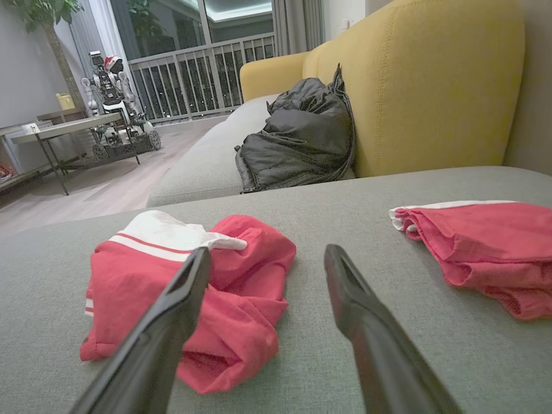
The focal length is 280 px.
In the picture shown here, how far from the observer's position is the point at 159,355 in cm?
6.6

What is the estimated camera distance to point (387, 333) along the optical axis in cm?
7.2

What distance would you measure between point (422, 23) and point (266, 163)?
408 mm

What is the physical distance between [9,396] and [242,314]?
0.220m

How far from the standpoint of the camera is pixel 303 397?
0.650ft

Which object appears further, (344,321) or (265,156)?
(265,156)

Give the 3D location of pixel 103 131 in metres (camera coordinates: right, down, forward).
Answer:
(-1.889, -0.823, 3.018)

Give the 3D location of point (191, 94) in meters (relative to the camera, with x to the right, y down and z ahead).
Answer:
(-1.245, -1.660, 4.149)

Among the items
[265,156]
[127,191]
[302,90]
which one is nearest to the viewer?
[265,156]

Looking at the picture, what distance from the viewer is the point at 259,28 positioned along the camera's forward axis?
376.7cm

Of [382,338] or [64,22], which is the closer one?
[382,338]

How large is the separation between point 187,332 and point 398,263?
0.261 m

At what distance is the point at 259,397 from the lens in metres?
0.201

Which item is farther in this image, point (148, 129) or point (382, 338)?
point (148, 129)

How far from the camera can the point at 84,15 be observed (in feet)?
11.596

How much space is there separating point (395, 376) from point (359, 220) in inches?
12.67

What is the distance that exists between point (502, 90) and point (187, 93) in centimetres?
422.8

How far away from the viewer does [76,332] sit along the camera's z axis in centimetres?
26.6

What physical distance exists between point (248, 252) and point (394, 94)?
0.510m

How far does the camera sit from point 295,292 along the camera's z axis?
0.897 ft

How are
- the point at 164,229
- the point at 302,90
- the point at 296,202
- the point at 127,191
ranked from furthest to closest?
the point at 127,191 → the point at 302,90 → the point at 296,202 → the point at 164,229

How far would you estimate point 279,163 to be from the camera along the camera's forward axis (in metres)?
0.651

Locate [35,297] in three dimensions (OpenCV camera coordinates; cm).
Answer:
(-28.7, 10.8, 32.0)
